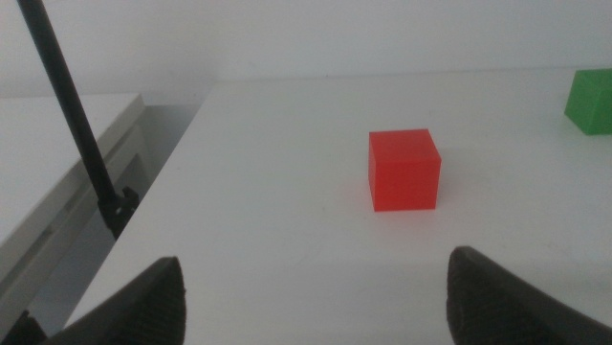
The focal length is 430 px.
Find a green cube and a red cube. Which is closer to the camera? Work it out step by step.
Green cube: pixel (591, 99), depth ≈ 44.1 cm
Red cube: pixel (404, 170), depth ≈ 33.9 cm
Depths: 33.9 < 44.1
Answer: red cube
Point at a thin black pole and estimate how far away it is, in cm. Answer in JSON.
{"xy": [71, 125], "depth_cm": 43.1}
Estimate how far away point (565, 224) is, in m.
0.340
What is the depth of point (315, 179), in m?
0.421
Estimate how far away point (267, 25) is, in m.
0.593
